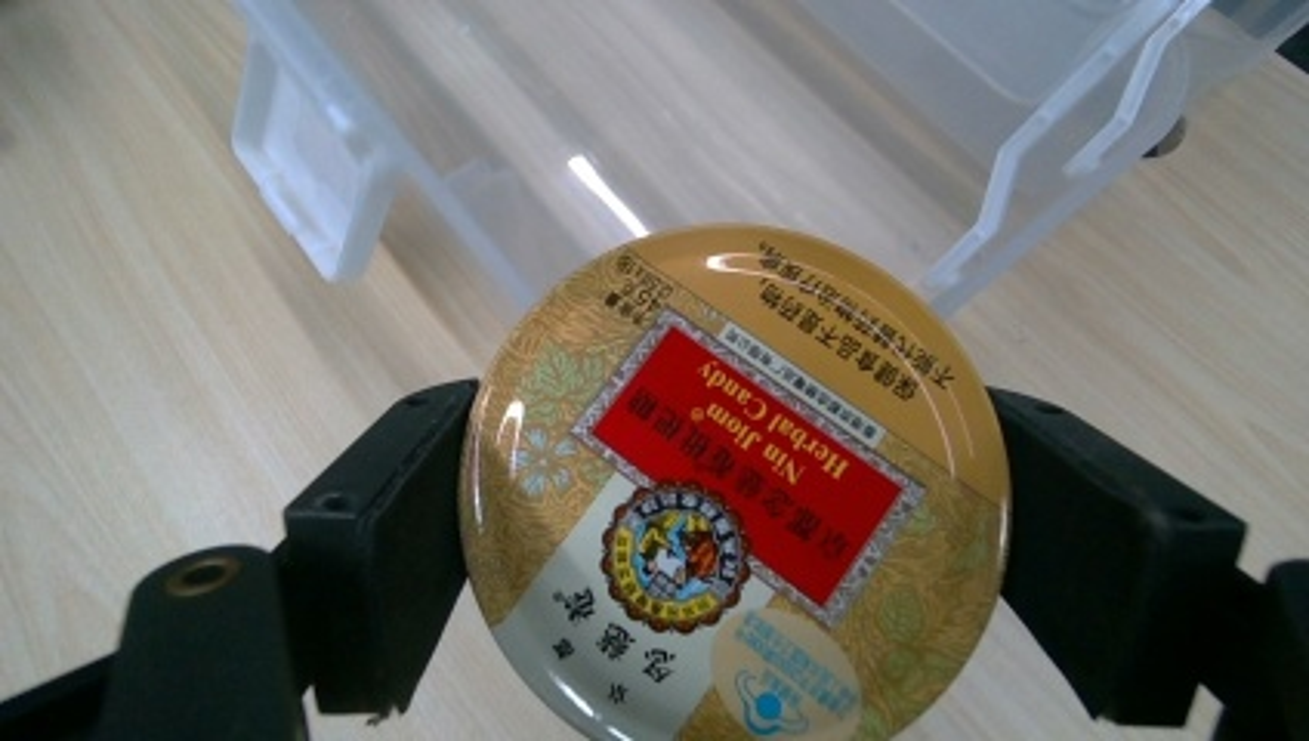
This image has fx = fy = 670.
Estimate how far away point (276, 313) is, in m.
0.258
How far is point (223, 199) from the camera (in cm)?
27.4
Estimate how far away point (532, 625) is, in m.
0.071
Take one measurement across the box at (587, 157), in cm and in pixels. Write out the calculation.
Real size: about 26.6 cm
Endpoints: (239, 157), (1140, 157)
Size in pixels = 1140 - 239 = 901 px
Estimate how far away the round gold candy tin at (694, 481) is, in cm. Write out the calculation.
Real size: about 5.9 cm
Endpoints: (464, 481), (1007, 481)
Size in pixels = 1007 - 464 = 543 px
Depth = focal length * real size / size in pixels = 670 * 5.9 / 543 = 7.3 cm
